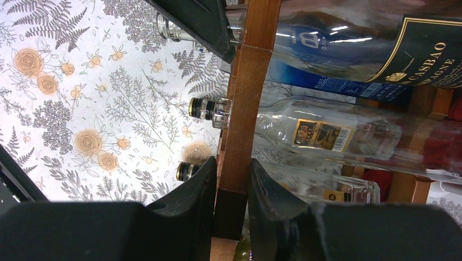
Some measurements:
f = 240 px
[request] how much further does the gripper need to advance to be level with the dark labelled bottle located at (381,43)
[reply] 88 millimeters
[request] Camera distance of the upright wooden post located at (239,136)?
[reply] 126 millimeters
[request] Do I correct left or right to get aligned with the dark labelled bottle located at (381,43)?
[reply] right
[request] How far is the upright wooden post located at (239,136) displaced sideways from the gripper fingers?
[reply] right by 4 millimeters
